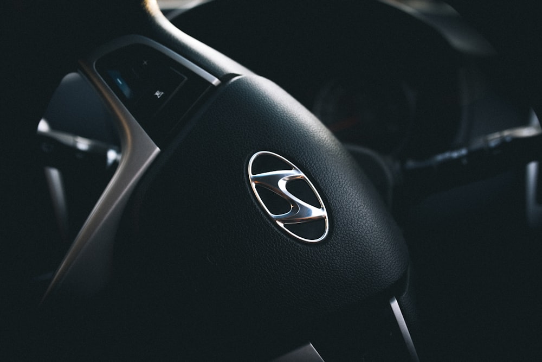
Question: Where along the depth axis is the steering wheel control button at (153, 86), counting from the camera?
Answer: Approx. 30.1 centimeters.

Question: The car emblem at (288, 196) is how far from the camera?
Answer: Approx. 27.8 centimeters.

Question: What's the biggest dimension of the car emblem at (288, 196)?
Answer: Approx. 6.3 centimeters.

